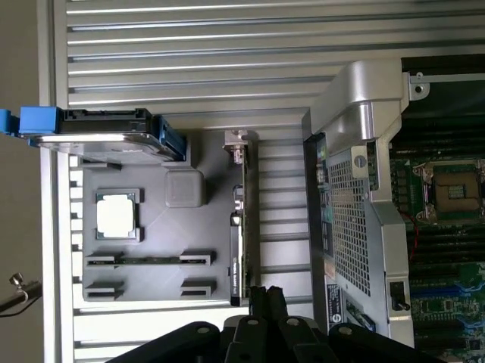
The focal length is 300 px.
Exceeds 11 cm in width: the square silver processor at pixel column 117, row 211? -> no
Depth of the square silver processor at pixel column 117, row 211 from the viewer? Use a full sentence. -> In camera coordinates, the square silver processor at pixel column 117, row 211 has a depth of 352 mm.
